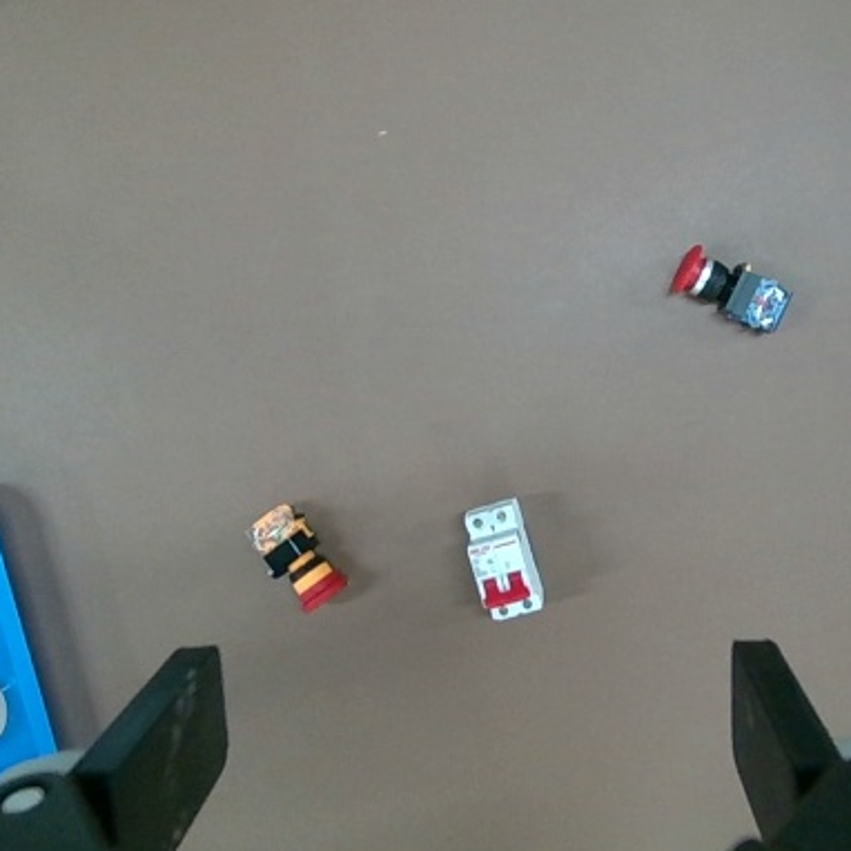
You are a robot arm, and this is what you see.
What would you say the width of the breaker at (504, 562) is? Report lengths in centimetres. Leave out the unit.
4.5
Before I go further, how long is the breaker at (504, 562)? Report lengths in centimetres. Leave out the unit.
7.7
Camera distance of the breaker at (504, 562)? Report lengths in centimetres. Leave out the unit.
58.2
